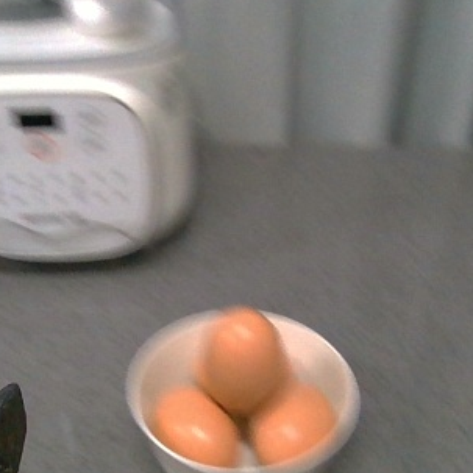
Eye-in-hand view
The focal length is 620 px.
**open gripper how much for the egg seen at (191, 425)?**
~3.0 centimetres

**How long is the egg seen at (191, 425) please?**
~5.1 centimetres

